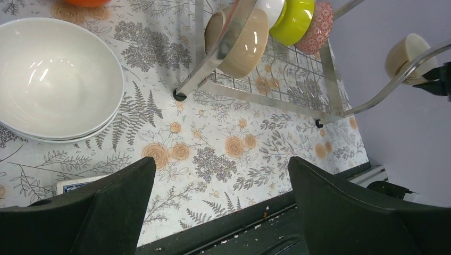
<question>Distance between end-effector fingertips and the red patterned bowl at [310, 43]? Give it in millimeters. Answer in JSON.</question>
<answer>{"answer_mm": 443}</answer>
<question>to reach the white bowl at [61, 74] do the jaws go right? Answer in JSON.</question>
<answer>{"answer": false}</answer>
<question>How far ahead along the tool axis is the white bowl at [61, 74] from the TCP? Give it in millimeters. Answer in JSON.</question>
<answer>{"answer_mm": 131}</answer>
